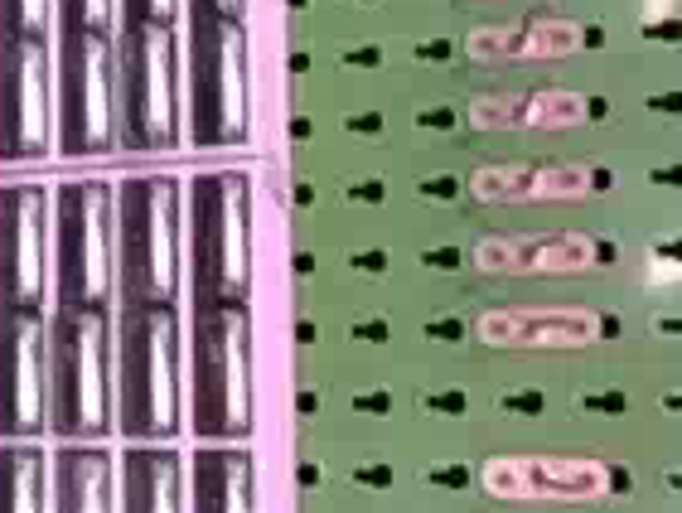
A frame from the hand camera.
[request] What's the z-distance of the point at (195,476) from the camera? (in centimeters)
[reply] 59.3 cm
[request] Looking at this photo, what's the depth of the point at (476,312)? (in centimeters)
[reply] 75.2 cm
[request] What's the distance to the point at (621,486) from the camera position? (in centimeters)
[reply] 73.6 cm
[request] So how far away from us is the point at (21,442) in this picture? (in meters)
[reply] 0.602 m
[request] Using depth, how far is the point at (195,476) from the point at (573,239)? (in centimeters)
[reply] 31.5 cm
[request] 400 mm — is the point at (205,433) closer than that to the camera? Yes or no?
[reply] no
